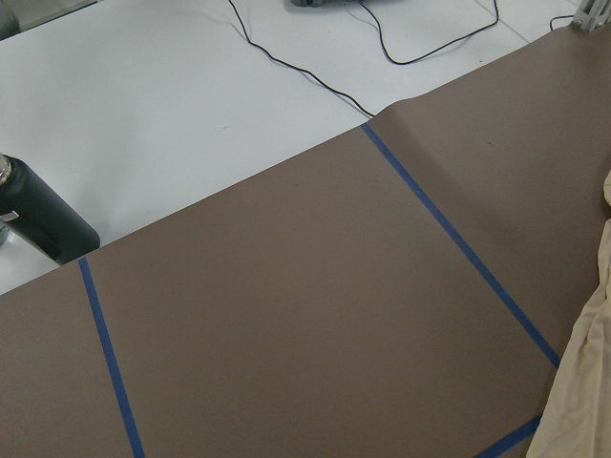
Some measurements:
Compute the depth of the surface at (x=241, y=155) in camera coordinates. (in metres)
0.731
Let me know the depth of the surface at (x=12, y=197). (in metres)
0.502
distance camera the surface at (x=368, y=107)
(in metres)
0.760
